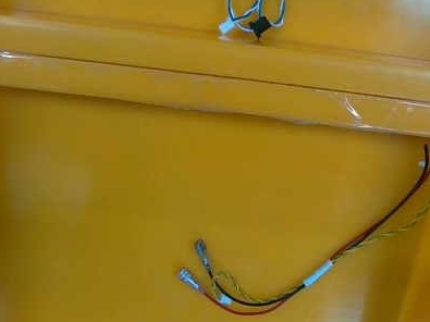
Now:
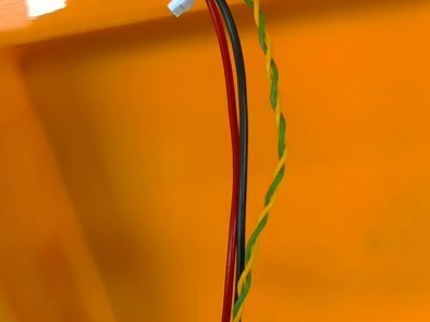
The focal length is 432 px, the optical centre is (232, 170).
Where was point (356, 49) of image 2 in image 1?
[212, 149]
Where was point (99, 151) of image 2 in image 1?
[3, 167]
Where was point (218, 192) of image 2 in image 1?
[89, 223]
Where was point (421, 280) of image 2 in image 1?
out of view
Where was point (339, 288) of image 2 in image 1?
out of view
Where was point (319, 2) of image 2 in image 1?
[194, 112]
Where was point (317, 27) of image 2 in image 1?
[189, 127]
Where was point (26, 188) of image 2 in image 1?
out of view
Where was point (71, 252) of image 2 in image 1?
out of view
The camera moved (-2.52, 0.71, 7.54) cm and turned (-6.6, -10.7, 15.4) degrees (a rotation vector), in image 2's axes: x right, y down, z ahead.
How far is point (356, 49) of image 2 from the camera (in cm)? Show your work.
Match in image 1: (212, 149)
Lens distortion: small
With the camera's turn undone = (212, 149) rotated by (6.6, 10.7, -15.4) degrees = (281, 94)
Disparity in x = 281 - 356 = -75 px
Pixels from centre = 281 - 232 = 49 px
Depth = (focal length * move right - pixels from centre * move ahead) / disparity = (432 * (-2.52) - 49 * 7.54) / (-75) = (-1088.64 - 369.46) / (-75) = -1458.1 / (-75) = 19.4 cm
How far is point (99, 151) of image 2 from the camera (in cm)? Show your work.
Match in image 1: (3, 167)
Lens distortion: small
With the camera's turn undone = (3, 167) rotated by (6.6, 10.7, -15.4) degrees = (98, 166)
Disparity in y = 166 - 151 = 15 px
Pixels from centre = 166 - 170 = -4 px
Depth = (focal length * move down - pixels from centre * move ahead) / disparity = (432 * 0.71 - (-4) * 7.54) / 15 = (306.72 - (-30.16)) / 15 = 336.88 / 15 = 22.5 cm
